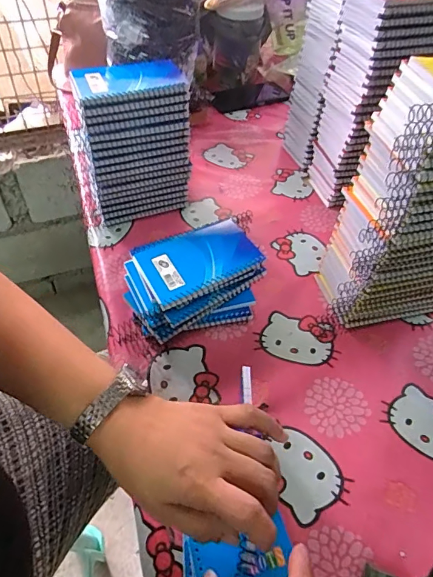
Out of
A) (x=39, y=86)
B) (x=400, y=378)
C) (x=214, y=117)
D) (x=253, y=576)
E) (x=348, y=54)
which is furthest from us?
(x=39, y=86)

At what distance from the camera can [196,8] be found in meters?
0.66

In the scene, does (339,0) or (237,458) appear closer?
(237,458)

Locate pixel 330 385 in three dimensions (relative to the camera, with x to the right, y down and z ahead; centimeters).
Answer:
(12.3, 10.4, 46.4)

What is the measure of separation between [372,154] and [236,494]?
32.5cm

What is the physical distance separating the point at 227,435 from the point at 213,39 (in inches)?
32.83

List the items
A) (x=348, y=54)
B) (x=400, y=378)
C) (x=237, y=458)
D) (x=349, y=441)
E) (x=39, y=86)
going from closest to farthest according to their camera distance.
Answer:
1. (x=237, y=458)
2. (x=349, y=441)
3. (x=400, y=378)
4. (x=348, y=54)
5. (x=39, y=86)

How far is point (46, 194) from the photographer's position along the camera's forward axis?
110.9 centimetres

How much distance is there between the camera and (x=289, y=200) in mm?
661

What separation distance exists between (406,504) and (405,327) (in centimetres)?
20.2

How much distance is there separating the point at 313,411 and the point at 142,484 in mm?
219

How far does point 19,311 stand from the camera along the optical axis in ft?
1.09

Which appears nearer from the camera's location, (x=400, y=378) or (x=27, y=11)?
(x=400, y=378)

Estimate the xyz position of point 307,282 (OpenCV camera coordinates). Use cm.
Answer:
(12.1, -1.0, 56.1)

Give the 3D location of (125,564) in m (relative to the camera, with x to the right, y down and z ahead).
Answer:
(-0.199, 0.599, 0.937)

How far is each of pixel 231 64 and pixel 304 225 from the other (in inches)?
19.51

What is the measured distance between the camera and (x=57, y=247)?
1.25 meters

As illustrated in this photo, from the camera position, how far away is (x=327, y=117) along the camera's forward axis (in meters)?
0.61

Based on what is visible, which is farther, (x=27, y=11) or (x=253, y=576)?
(x=27, y=11)

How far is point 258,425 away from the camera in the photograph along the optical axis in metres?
0.33

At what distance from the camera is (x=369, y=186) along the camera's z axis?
0.42 metres

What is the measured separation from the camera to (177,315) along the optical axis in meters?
0.46

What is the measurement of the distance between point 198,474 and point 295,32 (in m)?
0.98
